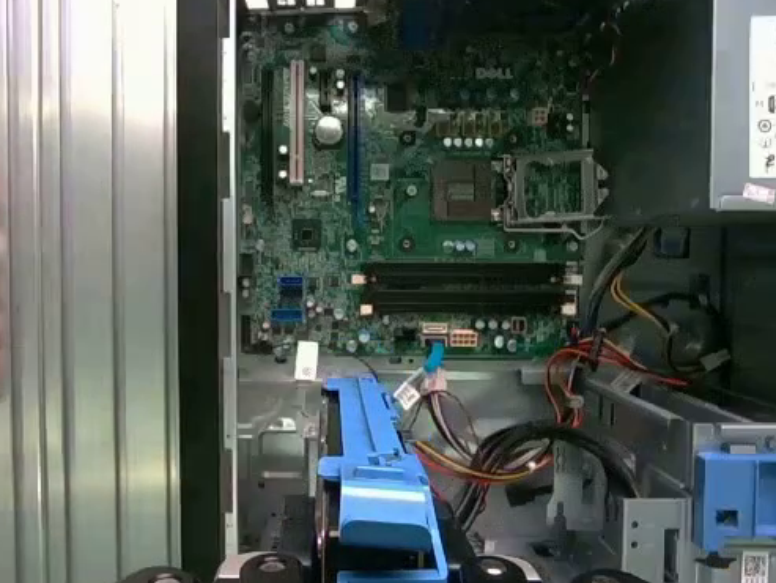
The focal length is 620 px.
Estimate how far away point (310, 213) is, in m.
0.443
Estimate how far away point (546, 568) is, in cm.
43.6
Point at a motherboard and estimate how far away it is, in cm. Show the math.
Location: (424, 191)
Edges: (419, 348), (423, 50)
Size in the image = √((423 − 419)² + (348 − 50)²) = 298 px
Physical size ≈ 21.0 cm
Distance from the camera = focal length × physical size ÷ size in the image = 620 × 21.0 ÷ 298 = 43.7 cm
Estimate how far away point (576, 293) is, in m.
0.440
